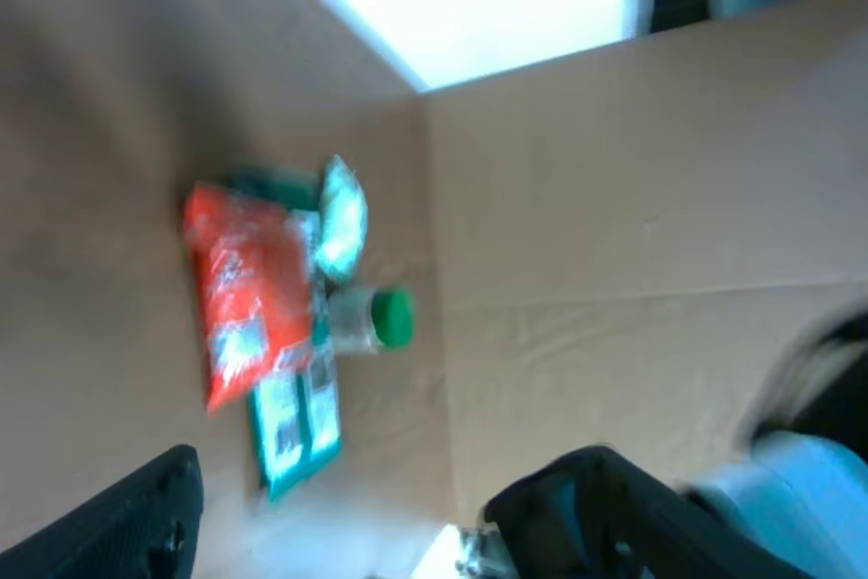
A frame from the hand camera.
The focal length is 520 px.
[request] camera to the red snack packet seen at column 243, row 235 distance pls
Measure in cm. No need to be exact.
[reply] Approximately 41 centimetres.
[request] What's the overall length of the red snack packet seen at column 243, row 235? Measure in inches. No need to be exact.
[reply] Approximately 6 inches.
